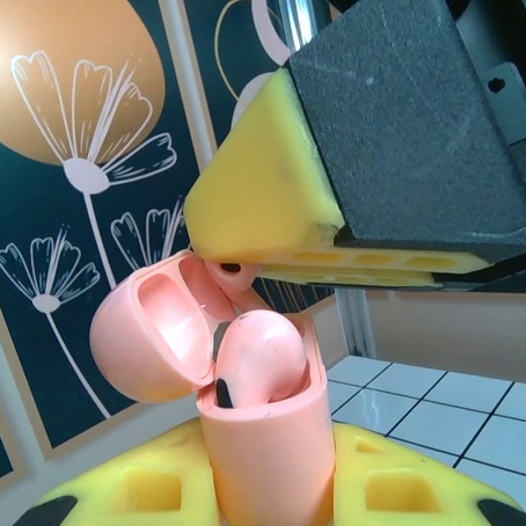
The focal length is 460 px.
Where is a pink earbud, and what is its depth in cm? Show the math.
Location: (262, 358)
Edge pixels: (217, 359), (305, 359)
Size in pixels = 305 − 217 = 88 px
Real size ≈ 1.4 cm
Depth = focal length × real size / size in pixels = 460 × 1.4 / 88 = 7.3 cm
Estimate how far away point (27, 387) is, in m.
0.51
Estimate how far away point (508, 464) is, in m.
0.51
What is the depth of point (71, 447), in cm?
54.7
